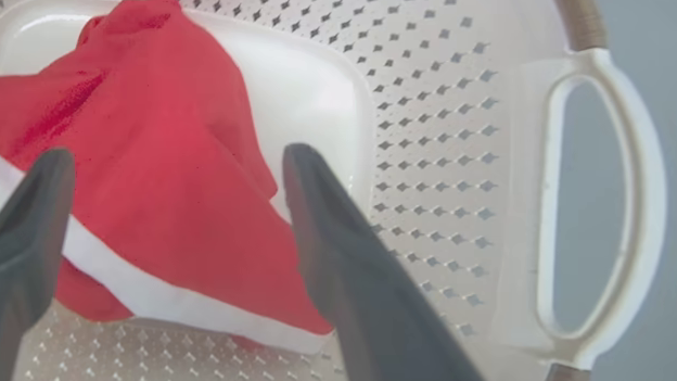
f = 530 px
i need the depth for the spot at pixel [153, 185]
It's 25.9 cm away.

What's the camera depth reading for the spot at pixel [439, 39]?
Estimated at 29.2 cm.

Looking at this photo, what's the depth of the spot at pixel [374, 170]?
Maybe 35.2 cm.

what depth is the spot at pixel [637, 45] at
About 46.1 cm.

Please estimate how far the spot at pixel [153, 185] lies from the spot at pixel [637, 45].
38.9 cm or so.

